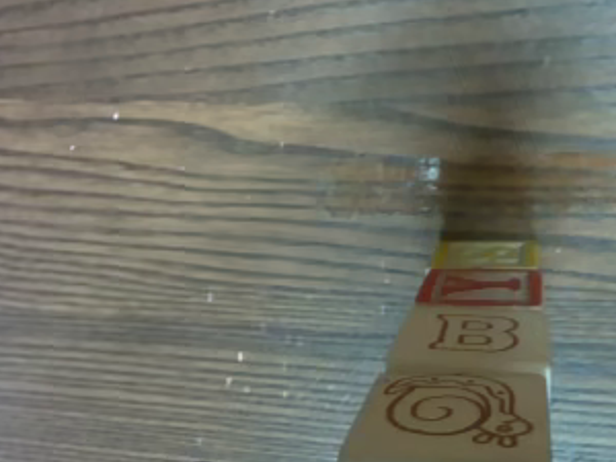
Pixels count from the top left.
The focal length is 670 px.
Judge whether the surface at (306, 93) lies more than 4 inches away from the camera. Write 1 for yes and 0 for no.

1

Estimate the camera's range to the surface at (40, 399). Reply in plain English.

The camera is 10.5 inches from the surface at (40, 399).

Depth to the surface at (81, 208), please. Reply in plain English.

9.5 inches.

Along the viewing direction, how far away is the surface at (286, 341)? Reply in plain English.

It's 9.1 inches away.

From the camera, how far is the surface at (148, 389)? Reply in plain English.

9.9 inches.

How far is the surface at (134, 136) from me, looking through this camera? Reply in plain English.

Roughly 9.0 inches.

